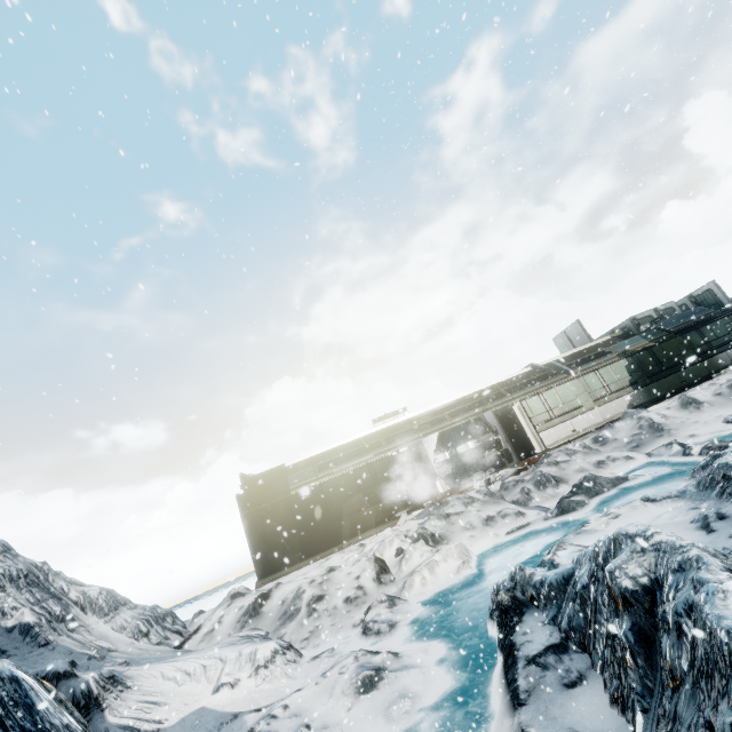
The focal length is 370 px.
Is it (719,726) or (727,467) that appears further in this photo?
(727,467)

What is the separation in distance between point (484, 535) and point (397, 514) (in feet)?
17.9

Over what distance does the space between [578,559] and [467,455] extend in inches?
856

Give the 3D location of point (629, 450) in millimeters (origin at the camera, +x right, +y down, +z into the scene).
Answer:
(10118, 3226, 14047)

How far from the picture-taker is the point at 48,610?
9.41 m

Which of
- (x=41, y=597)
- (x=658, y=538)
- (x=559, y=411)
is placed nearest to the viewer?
(x=658, y=538)

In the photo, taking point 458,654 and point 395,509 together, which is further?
point 395,509

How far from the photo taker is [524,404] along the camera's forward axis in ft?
61.1

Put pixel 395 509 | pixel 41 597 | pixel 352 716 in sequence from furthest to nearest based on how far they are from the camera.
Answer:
pixel 395 509
pixel 41 597
pixel 352 716

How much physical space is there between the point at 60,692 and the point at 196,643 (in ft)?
14.4

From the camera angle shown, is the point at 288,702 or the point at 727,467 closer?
the point at 288,702

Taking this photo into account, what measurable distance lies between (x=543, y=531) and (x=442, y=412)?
1062 centimetres

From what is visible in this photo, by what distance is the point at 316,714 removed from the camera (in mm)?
5270

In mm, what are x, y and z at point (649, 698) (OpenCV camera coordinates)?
(2396, 2812, 3098)

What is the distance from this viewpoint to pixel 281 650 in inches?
306

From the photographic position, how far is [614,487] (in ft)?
34.9

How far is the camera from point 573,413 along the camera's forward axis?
18.6 metres

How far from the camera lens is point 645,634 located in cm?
334

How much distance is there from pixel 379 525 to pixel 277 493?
15.9 feet

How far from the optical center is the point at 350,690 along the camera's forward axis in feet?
18.0

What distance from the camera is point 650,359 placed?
20062 millimetres

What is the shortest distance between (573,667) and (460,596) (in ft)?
15.6

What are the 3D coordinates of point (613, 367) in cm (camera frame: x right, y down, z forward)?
(1334, 9, 1972)
